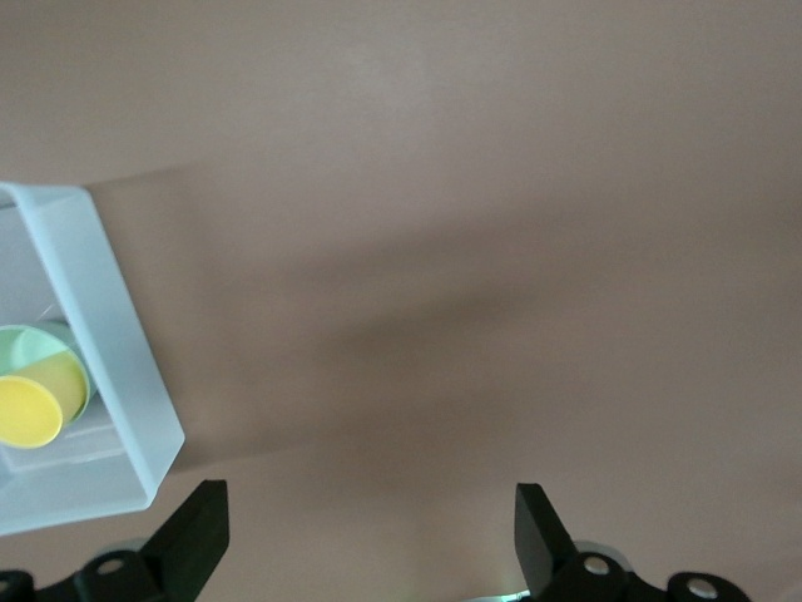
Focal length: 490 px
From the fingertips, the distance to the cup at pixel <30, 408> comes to 44.6 centimeters.
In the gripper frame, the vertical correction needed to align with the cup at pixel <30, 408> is 5.8 centimeters down.
